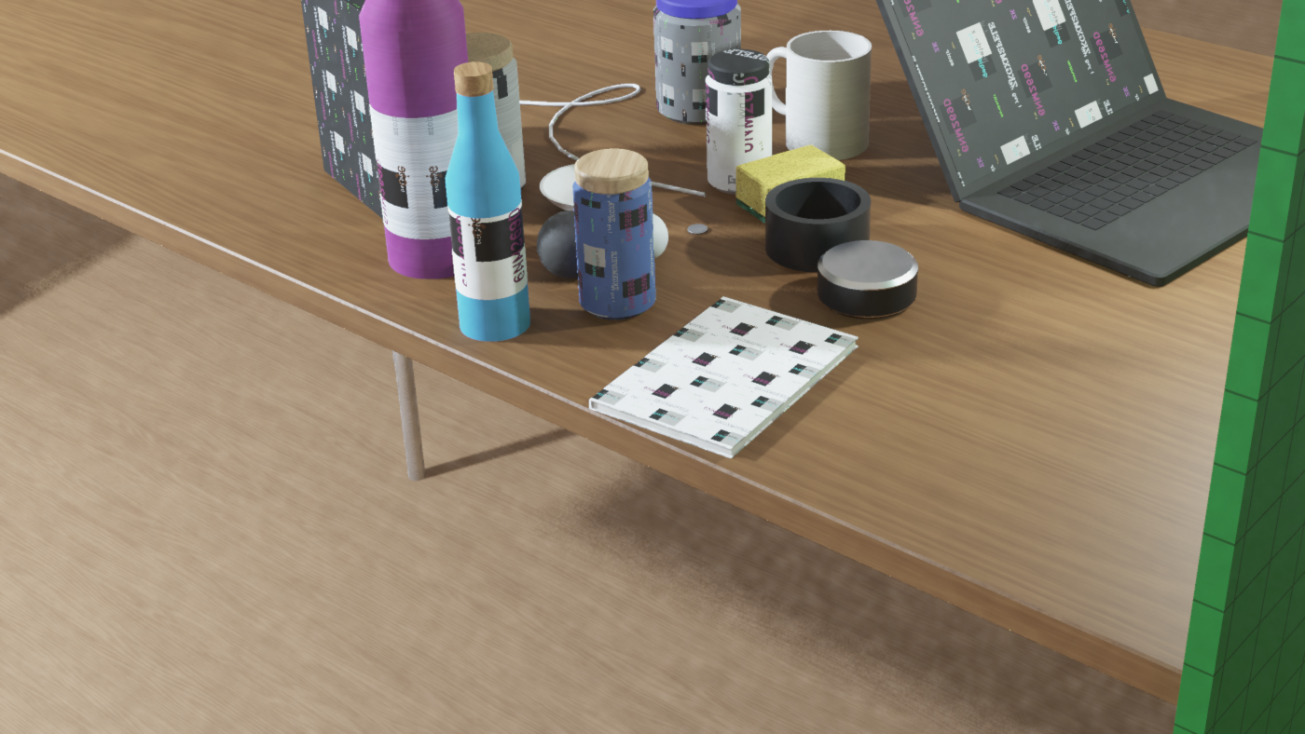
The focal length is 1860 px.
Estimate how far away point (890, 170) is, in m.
1.813
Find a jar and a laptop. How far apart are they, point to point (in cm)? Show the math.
Jar: pixel (736, 114), depth: about 172.9 cm
Laptop: pixel (1074, 131), depth: about 182.9 cm
Difference across the image: about 33.7 cm
Depth difference = 182.9 - 172.9 = 10.0 cm
Total distance = sqrt(difference across the image^2 + depth difference^2) = sqrt(33.7^2 + 10.0^2) = 35.2 cm
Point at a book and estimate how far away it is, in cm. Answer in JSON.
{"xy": [724, 375], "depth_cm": 147.9}
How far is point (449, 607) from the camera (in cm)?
274.2
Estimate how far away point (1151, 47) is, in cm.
206.3
